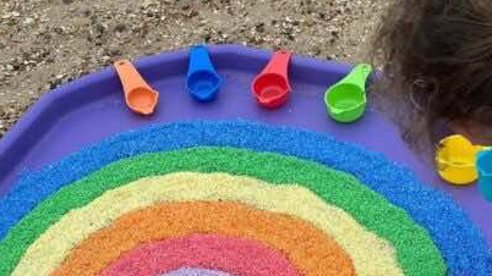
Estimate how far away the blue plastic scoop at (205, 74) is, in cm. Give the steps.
Edge pixels: (203, 44), (203, 103)
Real size ~ 15.9 cm
Apparent size = 103 - 44 = 59 px
Focal length ~ 970 px
Depth = focal length * real size / apparent size = 970 * 15.9 / 59 = 261.4 cm
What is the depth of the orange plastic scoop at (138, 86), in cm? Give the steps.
Edge pixels: (113, 66), (154, 112)
Real size ~ 16.5 cm
Apparent size = sqrt((154 - 113)**2 + (112 - 66)**2) = 62 px
Depth = focal length * real size / apparent size = 970 * 16.5 / 62 = 258.1 cm
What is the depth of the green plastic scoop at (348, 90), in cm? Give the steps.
Edge pixels: (354, 66), (354, 122)
Real size ~ 14.7 cm
Apparent size = 122 - 66 = 56 px
Depth = focal length * real size / apparent size = 970 * 14.7 / 56 = 254.6 cm
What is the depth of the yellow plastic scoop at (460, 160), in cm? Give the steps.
Edge pixels: (459, 134), (459, 186)
Real size ~ 12.4 cm
Apparent size = 186 - 134 = 52 px
Depth = focal length * real size / apparent size = 970 * 12.4 / 52 = 231.3 cm
